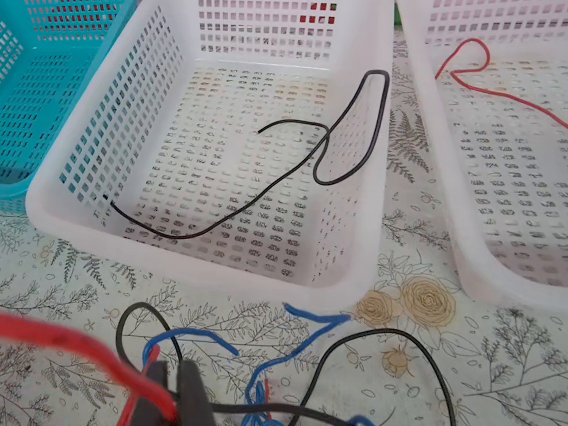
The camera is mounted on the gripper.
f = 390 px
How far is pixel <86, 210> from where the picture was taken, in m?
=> It's about 0.330 meters away.
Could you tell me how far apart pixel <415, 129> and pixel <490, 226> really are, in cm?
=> approx 11.5 centimeters
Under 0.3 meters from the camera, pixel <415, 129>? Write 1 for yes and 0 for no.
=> 0
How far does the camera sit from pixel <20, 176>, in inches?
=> 16.0 inches, roughly.
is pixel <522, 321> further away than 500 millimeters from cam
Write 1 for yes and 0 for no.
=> 0
